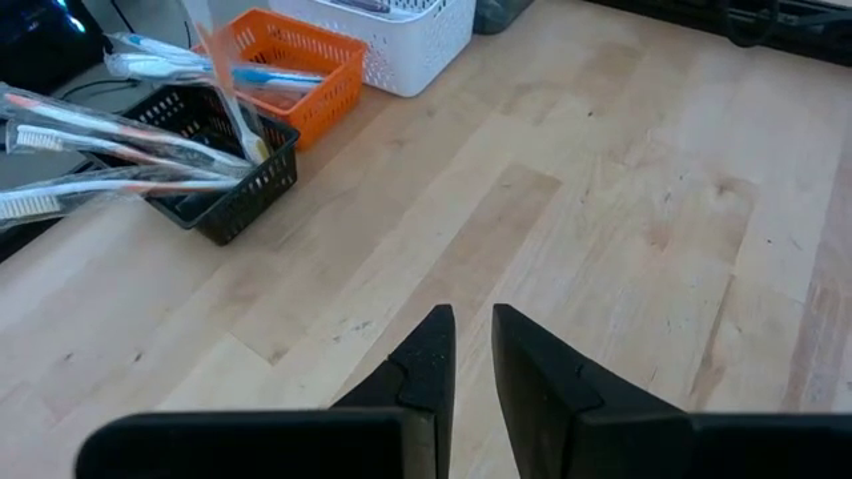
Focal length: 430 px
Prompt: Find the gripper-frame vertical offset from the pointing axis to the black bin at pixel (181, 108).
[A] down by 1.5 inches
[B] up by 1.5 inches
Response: [B]

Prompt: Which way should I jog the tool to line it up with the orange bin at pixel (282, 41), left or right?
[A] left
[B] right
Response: [A]

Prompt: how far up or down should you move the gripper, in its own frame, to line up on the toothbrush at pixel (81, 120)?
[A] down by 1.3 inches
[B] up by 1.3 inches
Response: [B]

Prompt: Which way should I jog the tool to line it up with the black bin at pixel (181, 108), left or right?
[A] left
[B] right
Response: [A]

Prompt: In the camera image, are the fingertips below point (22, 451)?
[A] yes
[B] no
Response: [B]

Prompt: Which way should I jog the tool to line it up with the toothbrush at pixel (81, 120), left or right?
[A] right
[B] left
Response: [B]

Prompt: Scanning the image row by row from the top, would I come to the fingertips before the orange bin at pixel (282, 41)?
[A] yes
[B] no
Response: [B]

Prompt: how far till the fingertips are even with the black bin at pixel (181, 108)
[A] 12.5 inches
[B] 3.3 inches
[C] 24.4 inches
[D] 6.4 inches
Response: [A]

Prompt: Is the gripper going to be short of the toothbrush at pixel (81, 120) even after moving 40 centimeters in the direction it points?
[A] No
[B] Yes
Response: [A]

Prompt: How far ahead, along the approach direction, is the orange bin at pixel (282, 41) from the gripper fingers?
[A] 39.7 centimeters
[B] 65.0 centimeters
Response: [A]

